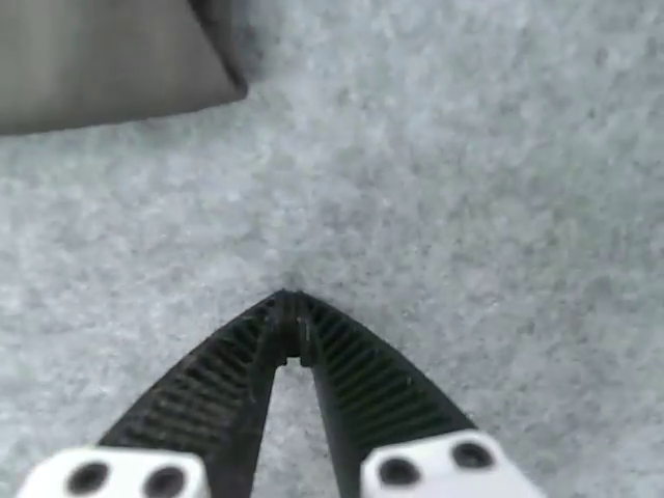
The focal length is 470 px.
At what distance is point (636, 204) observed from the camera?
0.351ft

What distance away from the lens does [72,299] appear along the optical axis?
11.6 centimetres

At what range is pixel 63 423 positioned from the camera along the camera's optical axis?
5.19 inches

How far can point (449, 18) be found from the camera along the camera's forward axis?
0.091 m

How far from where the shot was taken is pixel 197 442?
0.267 feet

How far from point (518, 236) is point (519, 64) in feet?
0.124

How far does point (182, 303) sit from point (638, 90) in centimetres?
11.2

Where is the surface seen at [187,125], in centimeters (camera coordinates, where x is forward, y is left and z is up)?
(9.9, 2.9, 2.5)

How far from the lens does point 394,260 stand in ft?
0.368

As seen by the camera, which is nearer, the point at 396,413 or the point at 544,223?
the point at 396,413

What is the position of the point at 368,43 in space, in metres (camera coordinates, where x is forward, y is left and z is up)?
(0.093, -0.008, 0.039)

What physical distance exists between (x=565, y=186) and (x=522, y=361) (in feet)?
0.157

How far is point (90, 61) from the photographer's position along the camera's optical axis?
0.290 feet

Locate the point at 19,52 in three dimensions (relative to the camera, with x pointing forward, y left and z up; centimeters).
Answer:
(8.8, 5.7, 3.6)

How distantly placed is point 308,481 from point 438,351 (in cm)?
5.7

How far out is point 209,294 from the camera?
0.116 m

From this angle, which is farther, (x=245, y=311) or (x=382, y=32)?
(x=245, y=311)

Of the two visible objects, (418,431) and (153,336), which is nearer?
(418,431)

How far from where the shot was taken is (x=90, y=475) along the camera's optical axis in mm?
73

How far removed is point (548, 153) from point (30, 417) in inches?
5.88

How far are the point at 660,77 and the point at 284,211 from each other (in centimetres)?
8.3
